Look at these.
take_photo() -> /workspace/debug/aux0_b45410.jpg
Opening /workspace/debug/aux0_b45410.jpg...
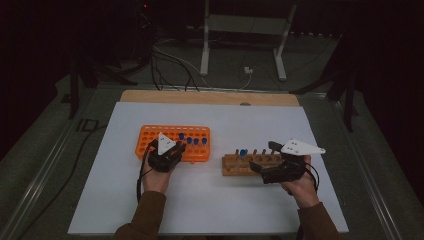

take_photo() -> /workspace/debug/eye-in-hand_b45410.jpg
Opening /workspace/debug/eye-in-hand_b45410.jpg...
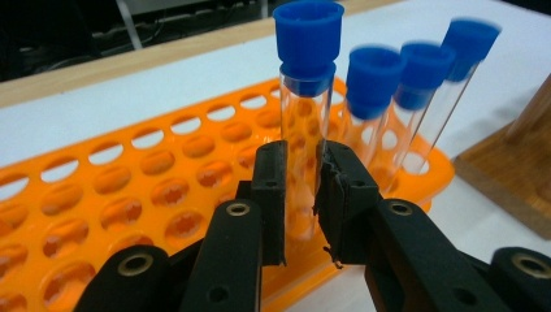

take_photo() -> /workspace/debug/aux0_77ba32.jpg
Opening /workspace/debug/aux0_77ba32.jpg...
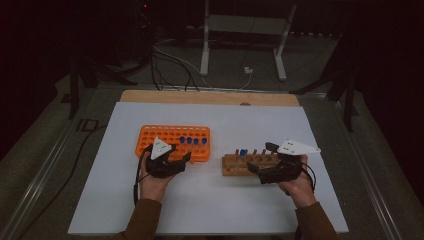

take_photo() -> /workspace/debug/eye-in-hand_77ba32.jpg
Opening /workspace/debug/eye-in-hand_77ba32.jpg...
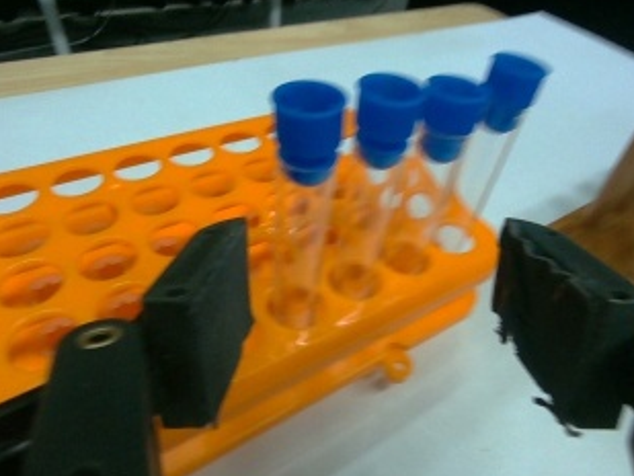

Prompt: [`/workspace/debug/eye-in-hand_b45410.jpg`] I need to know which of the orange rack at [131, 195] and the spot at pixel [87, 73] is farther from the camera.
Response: The spot at pixel [87, 73]

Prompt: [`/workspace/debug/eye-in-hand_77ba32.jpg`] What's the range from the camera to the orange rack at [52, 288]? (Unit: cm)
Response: 14.5 cm

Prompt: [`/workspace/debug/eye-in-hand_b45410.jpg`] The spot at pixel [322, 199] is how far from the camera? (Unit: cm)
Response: 8.8 cm

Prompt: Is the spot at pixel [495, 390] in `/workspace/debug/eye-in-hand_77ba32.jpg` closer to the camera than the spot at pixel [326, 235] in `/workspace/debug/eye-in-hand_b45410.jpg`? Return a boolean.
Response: False

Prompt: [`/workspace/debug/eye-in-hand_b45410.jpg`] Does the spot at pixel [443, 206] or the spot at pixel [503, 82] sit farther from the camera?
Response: The spot at pixel [503, 82]

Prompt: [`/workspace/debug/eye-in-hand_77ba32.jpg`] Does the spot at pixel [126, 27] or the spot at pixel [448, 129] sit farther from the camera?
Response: The spot at pixel [126, 27]

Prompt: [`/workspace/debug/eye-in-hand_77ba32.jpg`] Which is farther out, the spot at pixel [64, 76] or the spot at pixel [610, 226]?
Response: The spot at pixel [64, 76]

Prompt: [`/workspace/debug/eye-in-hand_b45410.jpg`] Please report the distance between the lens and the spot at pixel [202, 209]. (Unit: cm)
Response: 12.7 cm

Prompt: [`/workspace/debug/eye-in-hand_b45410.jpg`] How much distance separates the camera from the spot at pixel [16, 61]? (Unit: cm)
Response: 146.4 cm

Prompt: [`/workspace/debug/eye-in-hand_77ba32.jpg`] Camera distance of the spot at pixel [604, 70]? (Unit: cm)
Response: 43.0 cm

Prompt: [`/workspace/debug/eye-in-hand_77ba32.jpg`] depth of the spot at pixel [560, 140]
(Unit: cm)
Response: 32.5 cm

